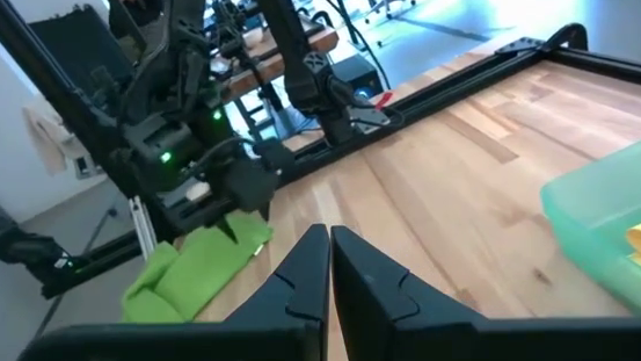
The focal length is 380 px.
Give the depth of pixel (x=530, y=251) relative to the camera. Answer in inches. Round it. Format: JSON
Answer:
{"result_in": 15}
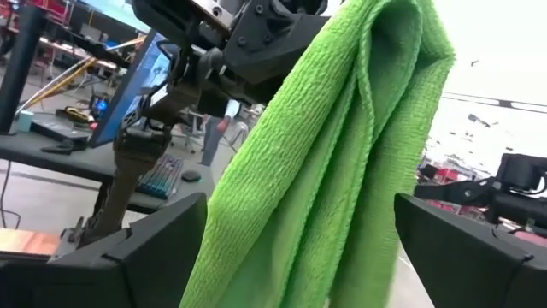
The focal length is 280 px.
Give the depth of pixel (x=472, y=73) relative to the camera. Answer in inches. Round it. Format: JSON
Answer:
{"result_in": 145}
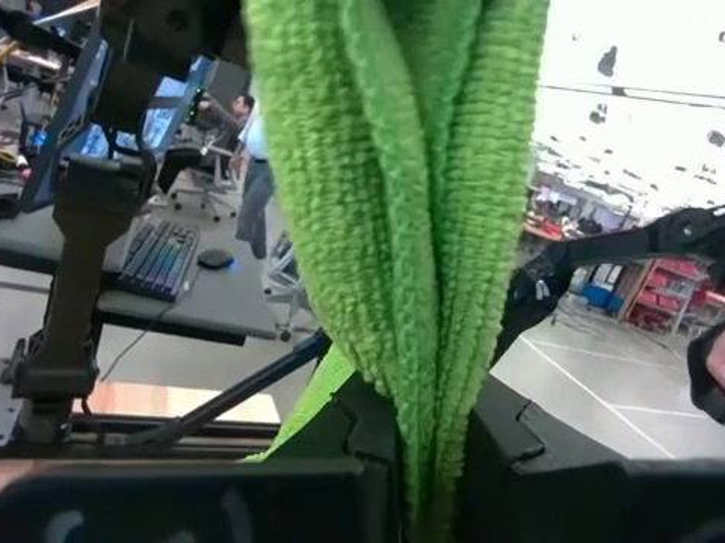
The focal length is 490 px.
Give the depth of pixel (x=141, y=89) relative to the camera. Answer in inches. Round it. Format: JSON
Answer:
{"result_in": 16}
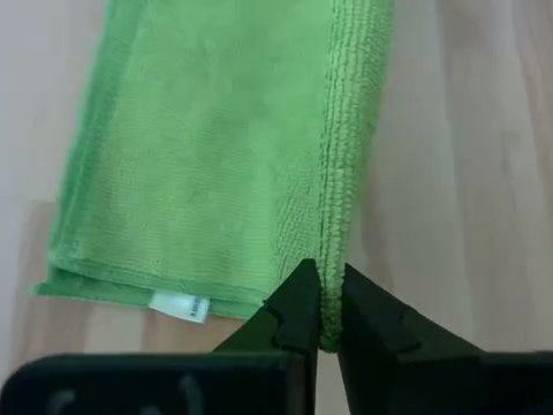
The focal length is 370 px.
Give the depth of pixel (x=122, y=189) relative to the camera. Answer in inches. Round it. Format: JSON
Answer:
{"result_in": 6}
